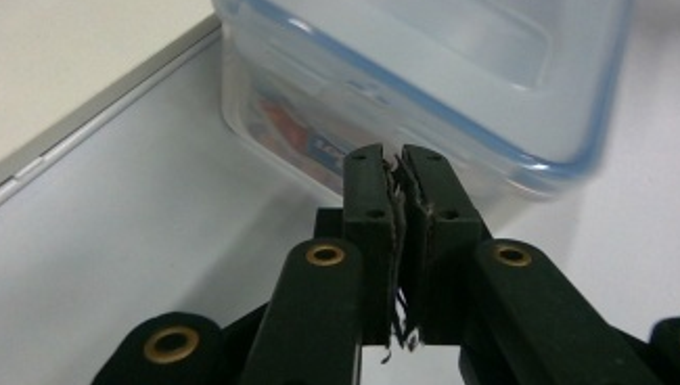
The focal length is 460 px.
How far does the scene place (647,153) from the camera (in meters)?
0.23

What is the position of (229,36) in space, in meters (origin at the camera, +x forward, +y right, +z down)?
(0.131, -0.032, -0.046)

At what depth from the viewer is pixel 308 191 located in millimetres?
172

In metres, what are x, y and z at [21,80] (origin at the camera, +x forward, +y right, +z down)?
(0.152, -0.107, -0.038)

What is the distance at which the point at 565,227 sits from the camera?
7.61 inches

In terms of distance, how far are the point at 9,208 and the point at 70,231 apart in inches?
0.79

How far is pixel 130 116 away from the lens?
17.1 centimetres

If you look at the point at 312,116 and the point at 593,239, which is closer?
the point at 312,116

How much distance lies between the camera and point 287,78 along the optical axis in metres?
0.13

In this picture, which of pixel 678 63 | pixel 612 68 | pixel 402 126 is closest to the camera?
pixel 402 126

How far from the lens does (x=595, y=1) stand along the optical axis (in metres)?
0.16

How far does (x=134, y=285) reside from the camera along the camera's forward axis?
140mm

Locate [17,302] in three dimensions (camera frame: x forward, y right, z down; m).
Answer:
(0.131, -0.091, 0.031)

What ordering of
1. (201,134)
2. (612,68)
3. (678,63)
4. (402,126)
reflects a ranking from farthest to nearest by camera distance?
(678,63) → (201,134) → (612,68) → (402,126)

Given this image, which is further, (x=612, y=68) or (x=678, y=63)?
(x=678, y=63)

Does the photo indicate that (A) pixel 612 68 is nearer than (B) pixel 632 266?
Yes

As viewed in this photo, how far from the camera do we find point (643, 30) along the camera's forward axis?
0.30 metres

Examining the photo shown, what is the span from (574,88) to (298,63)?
3.25 inches

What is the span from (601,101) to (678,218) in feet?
0.40

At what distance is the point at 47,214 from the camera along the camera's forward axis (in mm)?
145

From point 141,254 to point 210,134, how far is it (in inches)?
2.08

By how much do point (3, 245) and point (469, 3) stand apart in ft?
0.53

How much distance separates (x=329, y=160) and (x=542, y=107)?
6.9 cm
